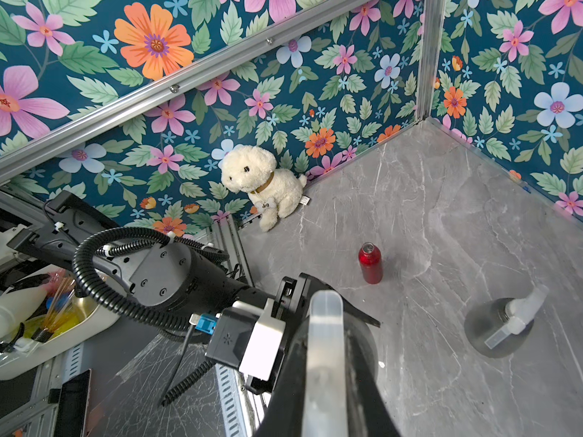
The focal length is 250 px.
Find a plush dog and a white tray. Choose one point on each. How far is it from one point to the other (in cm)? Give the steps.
Plush dog: pixel (261, 181), depth ≈ 64.1 cm
White tray: pixel (32, 341), depth ≈ 58.6 cm
Difference in the image plane ≈ 64.3 cm
Depth difference = 64.1 − 58.6 = 5.5 cm
Total distance = √(difference in the image plane² + depth difference²) = √(64.3² + 5.5²) = 64.5 cm
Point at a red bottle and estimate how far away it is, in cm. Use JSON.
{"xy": [369, 262], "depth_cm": 49.6}
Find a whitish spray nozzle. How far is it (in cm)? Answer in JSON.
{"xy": [324, 341], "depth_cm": 7.6}
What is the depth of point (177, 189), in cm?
65.8
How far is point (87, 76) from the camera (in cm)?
43.6
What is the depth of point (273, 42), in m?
0.503
